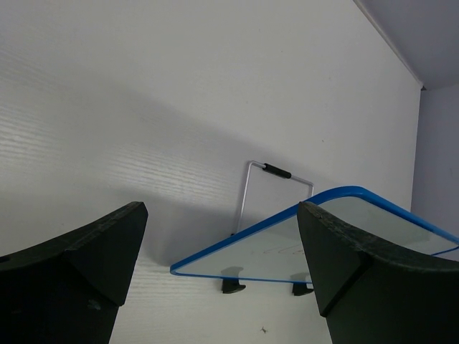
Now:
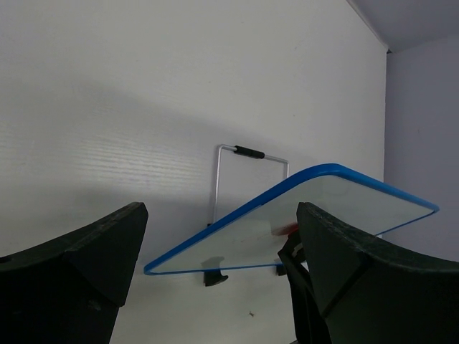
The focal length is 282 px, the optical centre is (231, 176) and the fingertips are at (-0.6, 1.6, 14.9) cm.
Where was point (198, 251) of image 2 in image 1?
[219, 258]
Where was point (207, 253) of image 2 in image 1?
[228, 261]
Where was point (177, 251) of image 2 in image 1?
[200, 256]
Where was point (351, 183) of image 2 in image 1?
[374, 206]
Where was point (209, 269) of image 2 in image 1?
[227, 277]
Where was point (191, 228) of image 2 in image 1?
[215, 237]
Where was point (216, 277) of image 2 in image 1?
[234, 285]
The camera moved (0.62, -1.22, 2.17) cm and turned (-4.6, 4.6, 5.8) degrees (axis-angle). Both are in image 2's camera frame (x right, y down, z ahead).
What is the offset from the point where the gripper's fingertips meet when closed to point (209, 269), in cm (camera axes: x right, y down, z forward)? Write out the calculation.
Match in image 1: (227, 277)
Lens distortion: small
With the camera's turn undone = (227, 277) rotated by (4.6, -4.6, -5.8) degrees = (214, 253)
Shift in y = 253 - 269 = -16 px
Pixels from centre = 253 - 176 = 77 px
Depth = (focal length × move down - pixels from centre × move ahead) / shift = (282 × (-1.22) - 77 × 2.17) / (-16) = (-344.04 - 167.09) / (-16) = -511.13 / (-16) = 31.9 cm
Right of the camera ≈ -2.6 cm
Down from the camera ≈ 10.7 cm
From the fingertips = (right, down, depth) - fingertips = (-2.6, 10.7, 31.9) - (-0.6, 1.6, 14.9) = (-2.0, 9.1, 17.0) cm
Would closing now pinch that exact spot? no
